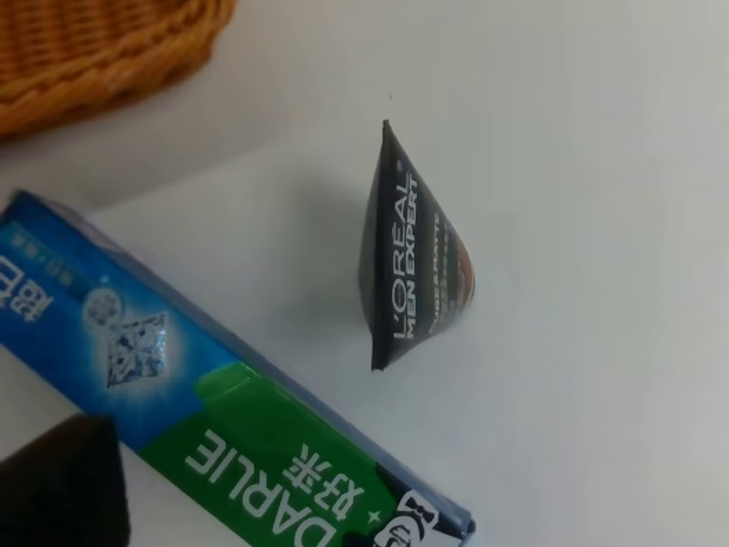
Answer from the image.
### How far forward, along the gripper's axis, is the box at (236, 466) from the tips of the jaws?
roughly 18.2 centimetres

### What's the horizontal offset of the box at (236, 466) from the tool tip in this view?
left 8.0 centimetres

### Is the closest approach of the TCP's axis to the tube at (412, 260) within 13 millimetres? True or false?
false

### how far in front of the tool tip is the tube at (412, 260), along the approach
roughly 15.8 centimetres

